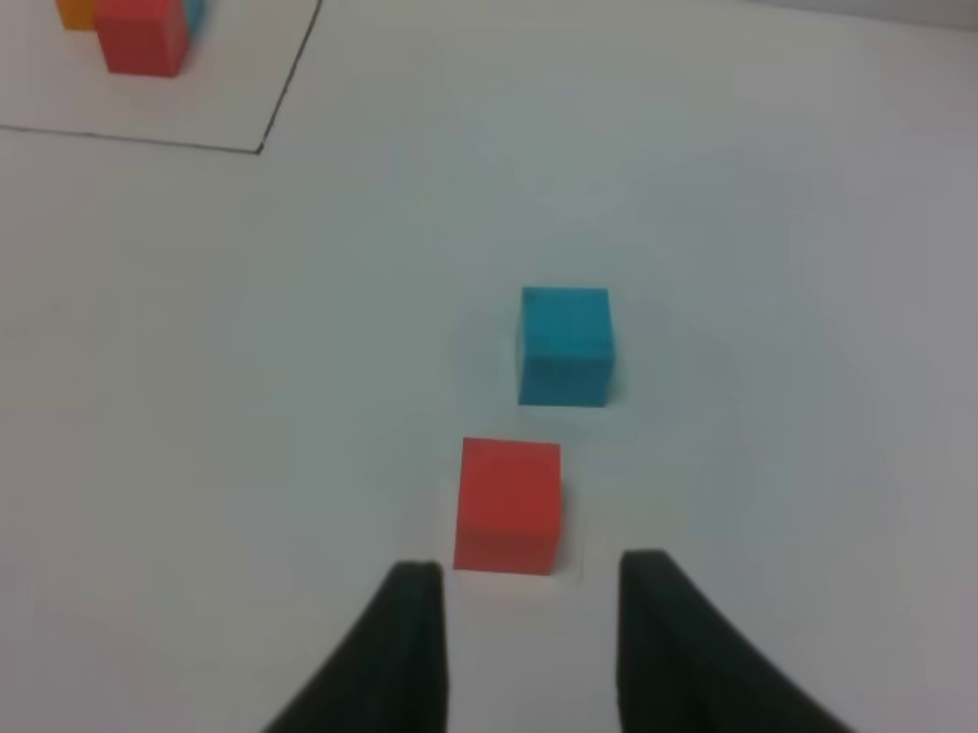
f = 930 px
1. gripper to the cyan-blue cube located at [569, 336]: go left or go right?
For alignment with the cyan-blue cube located at [569, 336], the direction of travel is right.
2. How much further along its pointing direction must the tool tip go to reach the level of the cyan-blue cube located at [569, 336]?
The cyan-blue cube located at [569, 336] lies ahead of the gripper tips, along the gripper axis, by 11.3 inches.
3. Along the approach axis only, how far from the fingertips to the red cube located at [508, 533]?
Ignoring sideways offset, the red cube located at [508, 533] is ahead of the fingertips along the tool axis by 8.2 inches.
